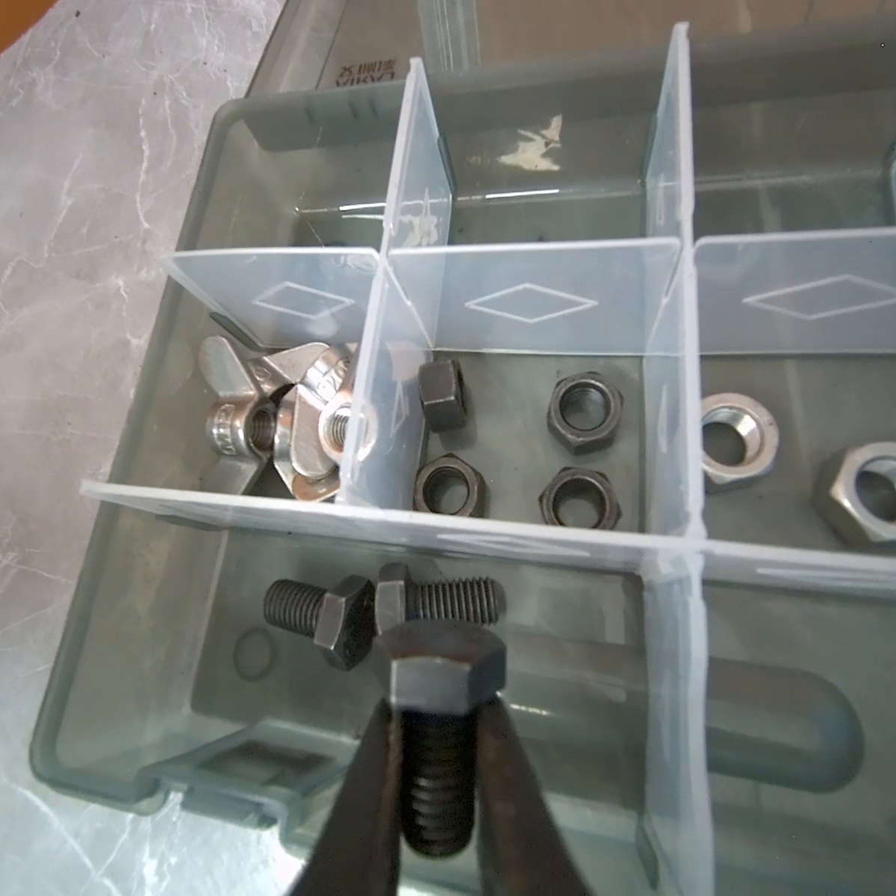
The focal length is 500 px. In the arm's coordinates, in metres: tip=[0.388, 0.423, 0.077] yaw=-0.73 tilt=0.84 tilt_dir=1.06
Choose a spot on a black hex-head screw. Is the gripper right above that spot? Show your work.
Black hex-head screw: pixel (445, 673)
Going straight down, the gripper lands at: (433, 721)
Gap right in the image ≈ 0.006 m
Gap up in the image ≈ 0.010 m
Image right, in the arm's axes = (cos(yaw), sin(yaw)) = (cos(-0.73), sin(-0.73)) = (0.745, -0.667)
Image up, in the arm's axes = (-sin(yaw), cos(yaw)) = (0.667, 0.745)
Move = gap right × image right + gap up × image up = 0.006 × (0.745, -0.667) + 0.010 × (0.667, 0.745) = (0.011, 0.003) m
Goal = tip + move = (0.388, 0.423) + (0.011, 0.003) = (0.399, 0.426) m
Length of the move = √(0.011² + 0.003²) = 0.011 m
Lined up (within 0.02 m)? 0.011 < 0.02, so yes
